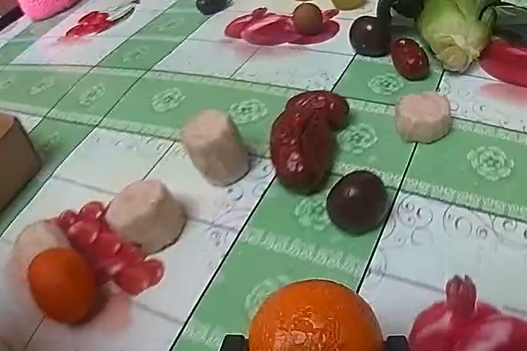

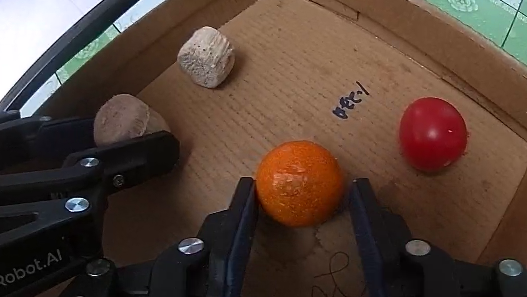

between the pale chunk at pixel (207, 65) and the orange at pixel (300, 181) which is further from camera The pale chunk
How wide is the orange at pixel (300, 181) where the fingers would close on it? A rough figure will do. Around 3 cm
